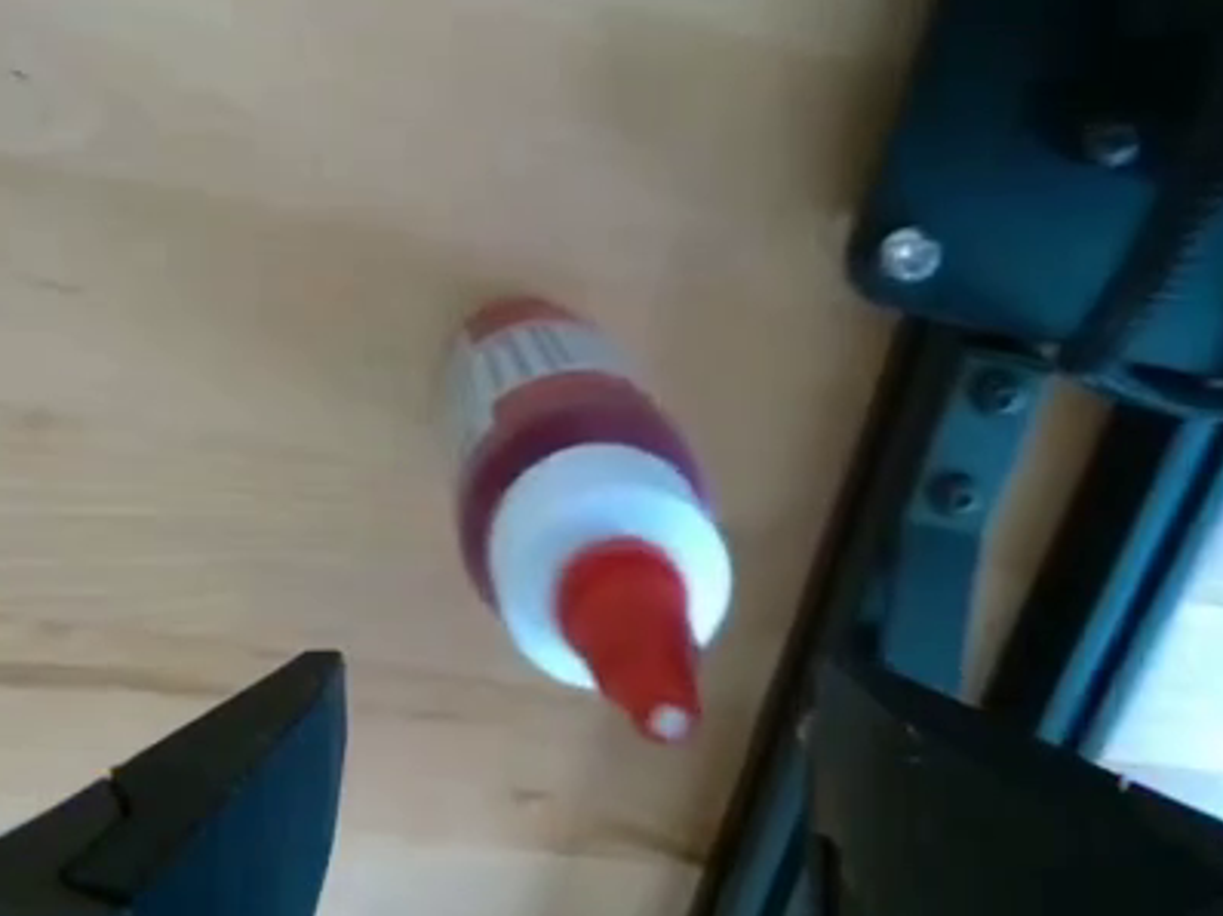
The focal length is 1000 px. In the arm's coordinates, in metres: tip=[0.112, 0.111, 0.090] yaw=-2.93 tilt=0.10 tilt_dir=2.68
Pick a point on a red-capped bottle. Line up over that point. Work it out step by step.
Red-capped bottle: pixel (576, 536)
Where the gripper would land: (584, 665)
Gap right in the picture ≈ -0.001 m
Gap up in the picture ≈ 0.016 m
Picture right, in the arm's axes = (cos(yaw), sin(yaw)) = (cos(-2.93), sin(-2.93)) = (-0.978, -0.210)
Picture up, in the arm's axes = (-sin(yaw), cos(yaw)) = (0.210, -0.978)
Move = gap right × picture right + gap up × picture up = -0.001 × (-0.978, -0.210) + 0.016 × (0.210, -0.978) = (0.004, -0.015) m
Goal = tip + move = (0.112, 0.111) + (0.004, -0.015) = (0.116, 0.096) m
Distance to move = √(0.004² + (-0.015)²) = 0.016 m
Lined up before moving (within 0.02 m)? 0.016 < 0.02, so yes
